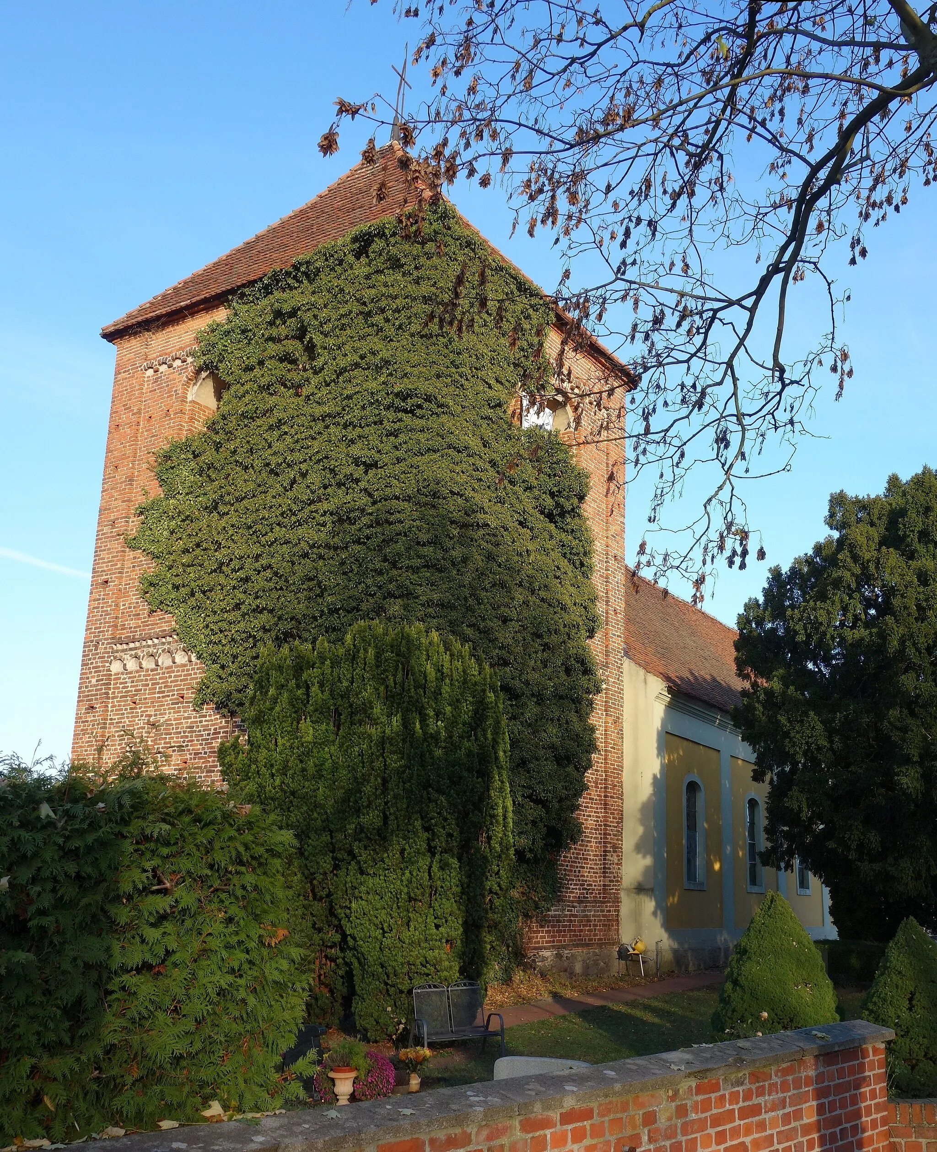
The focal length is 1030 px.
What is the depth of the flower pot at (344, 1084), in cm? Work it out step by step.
Opposite edges: (342, 1067), (342, 1105)
Real size ≈ 31.5 cm
Size in the image = 1105 - 1067 = 38 px
Depth = focal length · real size / size in the image = 1030 · 31.5 / 38 = 853.8 cm
